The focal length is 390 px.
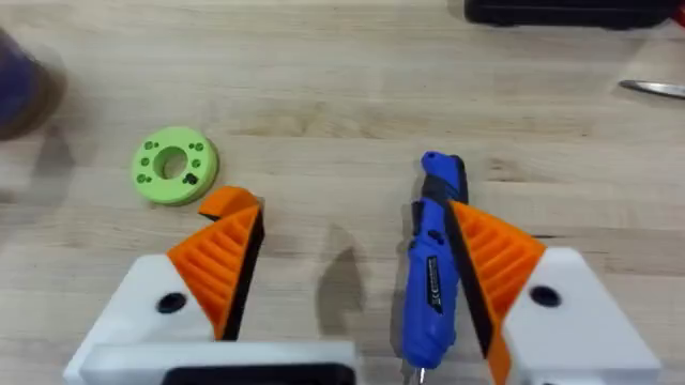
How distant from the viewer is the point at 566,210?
1.331 feet

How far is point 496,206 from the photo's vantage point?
1.348 feet

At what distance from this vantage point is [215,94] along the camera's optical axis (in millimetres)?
468

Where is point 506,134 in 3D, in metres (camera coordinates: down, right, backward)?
(-0.058, 0.177, -0.433)

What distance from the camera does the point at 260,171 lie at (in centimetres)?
43.7

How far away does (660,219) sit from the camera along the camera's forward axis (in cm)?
39.7

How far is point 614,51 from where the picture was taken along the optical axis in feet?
1.49

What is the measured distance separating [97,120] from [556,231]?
0.53 metres

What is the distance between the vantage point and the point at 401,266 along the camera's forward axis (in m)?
0.40

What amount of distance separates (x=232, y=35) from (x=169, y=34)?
0.08m

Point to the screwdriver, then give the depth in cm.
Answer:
[435,266], 35.5 cm

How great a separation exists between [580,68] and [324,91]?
29.6 cm

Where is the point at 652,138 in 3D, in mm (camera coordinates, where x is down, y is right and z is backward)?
(-52, 329, -422)

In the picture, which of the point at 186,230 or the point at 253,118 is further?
the point at 253,118

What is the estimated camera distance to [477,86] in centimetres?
45.2

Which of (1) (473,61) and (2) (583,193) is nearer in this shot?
(2) (583,193)

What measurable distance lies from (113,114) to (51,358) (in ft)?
0.89
